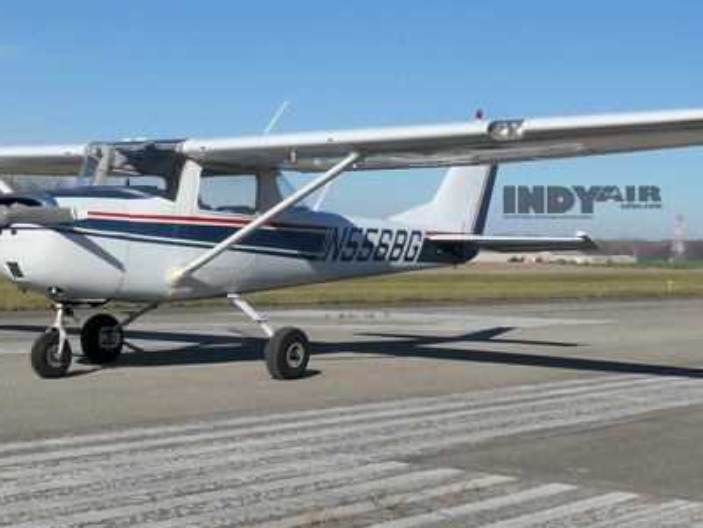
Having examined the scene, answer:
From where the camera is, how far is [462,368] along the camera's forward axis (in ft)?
49.5

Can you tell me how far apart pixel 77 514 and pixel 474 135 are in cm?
727

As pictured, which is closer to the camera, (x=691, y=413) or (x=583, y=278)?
(x=691, y=413)

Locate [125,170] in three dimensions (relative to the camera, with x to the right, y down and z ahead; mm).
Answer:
(-2636, -1088, 13382)

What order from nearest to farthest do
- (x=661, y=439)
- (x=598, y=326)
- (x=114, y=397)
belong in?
(x=661, y=439), (x=114, y=397), (x=598, y=326)

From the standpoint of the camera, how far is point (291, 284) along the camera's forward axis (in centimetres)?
1511

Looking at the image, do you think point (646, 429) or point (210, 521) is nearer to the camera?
point (210, 521)

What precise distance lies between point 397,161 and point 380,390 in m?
3.48

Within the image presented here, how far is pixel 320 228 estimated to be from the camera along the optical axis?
15.3 m

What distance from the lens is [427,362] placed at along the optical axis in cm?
1580

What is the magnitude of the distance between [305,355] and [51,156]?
457cm

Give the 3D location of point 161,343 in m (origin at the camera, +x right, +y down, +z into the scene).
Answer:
(-2.92, 1.22, 17.84)

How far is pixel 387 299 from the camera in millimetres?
36331

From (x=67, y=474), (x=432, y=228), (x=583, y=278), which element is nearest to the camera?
(x=67, y=474)

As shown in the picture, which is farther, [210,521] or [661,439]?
[661,439]

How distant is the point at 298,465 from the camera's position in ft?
25.6

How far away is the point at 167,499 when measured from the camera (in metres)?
6.65

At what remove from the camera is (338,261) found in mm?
15684

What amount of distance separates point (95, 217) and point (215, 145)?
1757 mm

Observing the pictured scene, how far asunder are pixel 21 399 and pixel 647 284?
49.4 metres

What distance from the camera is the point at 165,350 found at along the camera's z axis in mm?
16640

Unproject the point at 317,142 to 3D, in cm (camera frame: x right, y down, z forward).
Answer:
(-39, -139, 1317)

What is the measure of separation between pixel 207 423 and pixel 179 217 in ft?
13.7
